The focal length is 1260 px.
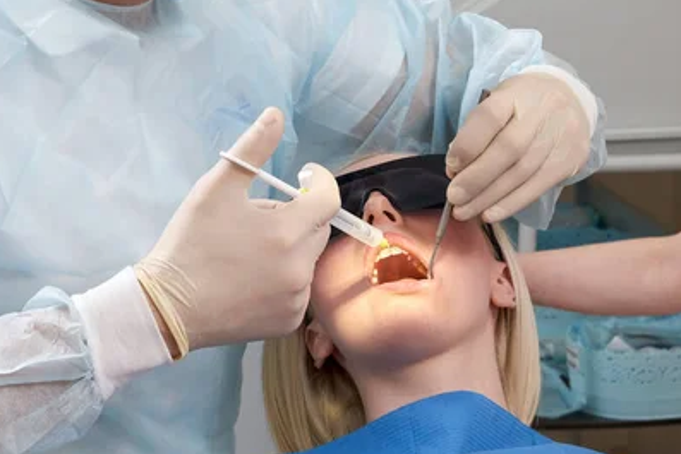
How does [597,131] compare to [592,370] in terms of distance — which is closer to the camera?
[597,131]

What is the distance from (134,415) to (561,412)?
4.04 feet

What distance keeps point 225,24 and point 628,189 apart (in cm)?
162

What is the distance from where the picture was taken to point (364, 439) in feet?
4.60

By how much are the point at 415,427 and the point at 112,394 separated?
0.35 meters

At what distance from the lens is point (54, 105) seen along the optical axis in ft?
4.11

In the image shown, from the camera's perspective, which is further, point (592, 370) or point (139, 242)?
point (592, 370)

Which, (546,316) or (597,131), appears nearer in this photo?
(597,131)

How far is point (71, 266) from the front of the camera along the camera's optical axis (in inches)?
49.2

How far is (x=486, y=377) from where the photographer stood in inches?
59.8

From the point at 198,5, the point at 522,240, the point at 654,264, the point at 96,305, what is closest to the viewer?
the point at 96,305

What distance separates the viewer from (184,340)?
114 cm

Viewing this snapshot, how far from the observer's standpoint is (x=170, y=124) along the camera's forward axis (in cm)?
133

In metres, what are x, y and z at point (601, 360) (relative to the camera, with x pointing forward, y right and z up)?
(2.35, 0.48, -0.25)

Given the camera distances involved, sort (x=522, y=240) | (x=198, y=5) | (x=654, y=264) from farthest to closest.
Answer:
(x=522, y=240) → (x=654, y=264) → (x=198, y=5)

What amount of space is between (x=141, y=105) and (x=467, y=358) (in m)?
0.49

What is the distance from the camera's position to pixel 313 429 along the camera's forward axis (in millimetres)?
1606

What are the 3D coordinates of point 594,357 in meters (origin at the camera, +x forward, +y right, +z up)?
(2.36, 0.47, -0.24)

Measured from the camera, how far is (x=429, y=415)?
4.53 ft

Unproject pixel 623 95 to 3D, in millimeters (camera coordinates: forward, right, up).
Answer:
(2289, 506, 236)

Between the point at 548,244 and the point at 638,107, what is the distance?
1.38ft

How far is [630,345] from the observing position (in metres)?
2.39

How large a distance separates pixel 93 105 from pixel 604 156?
2.28 feet
